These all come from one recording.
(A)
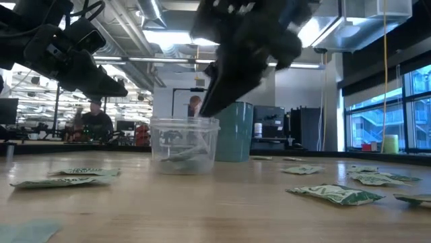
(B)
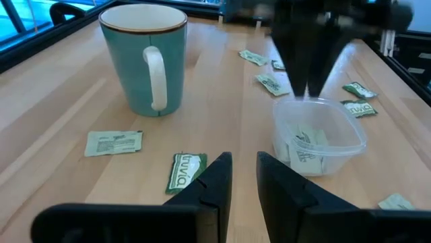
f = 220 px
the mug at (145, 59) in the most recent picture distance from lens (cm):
22.5
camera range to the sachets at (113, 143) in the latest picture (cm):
25.4
